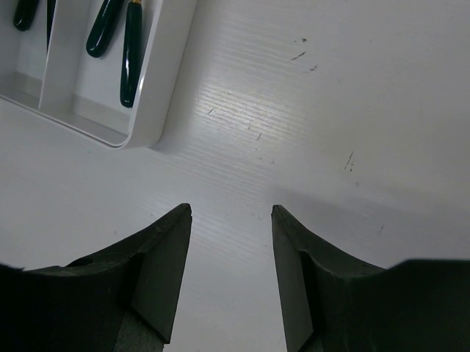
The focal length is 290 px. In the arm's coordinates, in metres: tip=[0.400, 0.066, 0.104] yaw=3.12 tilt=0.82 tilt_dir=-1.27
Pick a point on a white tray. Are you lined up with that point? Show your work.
White tray: pixel (70, 87)
Going straight down, the gripper lands at: (270, 187)
Error right in the picture ≈ -0.194 m
Error up in the picture ≈ 0.089 m
Picture right, in the arm's axes = (cos(yaw), sin(yaw)) = (cos(3.12), sin(3.12)) = (-1.000, 0.022)
Picture up, in the arm's axes = (-sin(yaw), cos(yaw)) = (-0.022, -1.000)
Move = error right × picture right + error up × picture up = -0.194 × (-1.000, 0.022) + 0.089 × (-0.022, -1.000) = (0.192, -0.093) m
New position = tip + move = (0.400, 0.066) + (0.192, -0.093) = (0.592, -0.027) m
Distance to move = √(0.192² + (-0.093)²) = 0.213 m
Lined up (within 0.02 m)? 0.213 ≥ 0.02, so no
